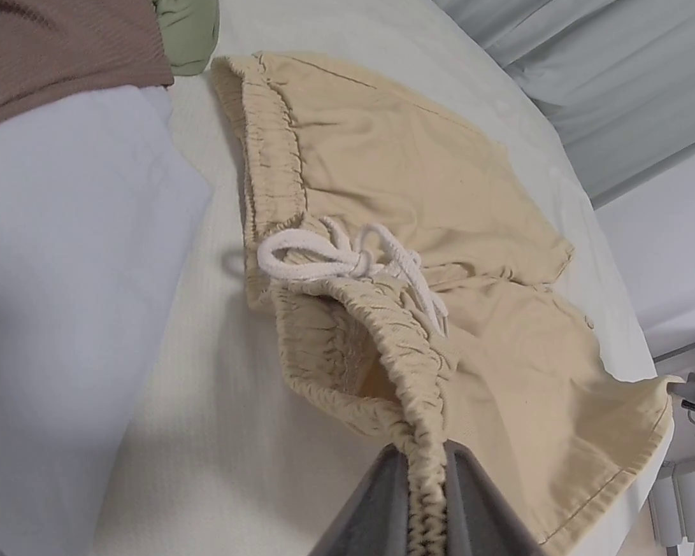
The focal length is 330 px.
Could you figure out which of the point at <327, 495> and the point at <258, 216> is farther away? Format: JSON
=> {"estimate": "point at <258, 216>"}
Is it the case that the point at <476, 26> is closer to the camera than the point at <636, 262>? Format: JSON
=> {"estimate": true}
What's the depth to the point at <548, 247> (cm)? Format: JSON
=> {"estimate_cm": 41.1}
